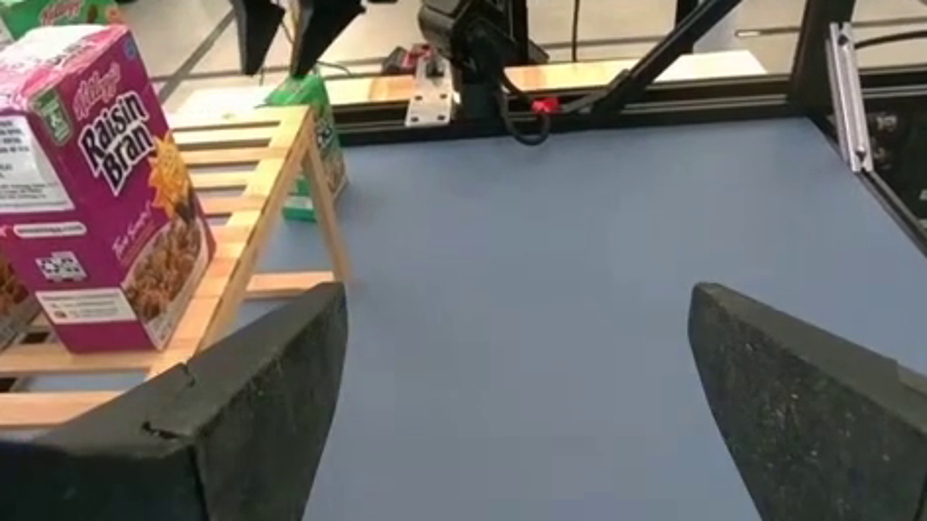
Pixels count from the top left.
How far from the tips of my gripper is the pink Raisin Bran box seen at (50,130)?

0.185 m.

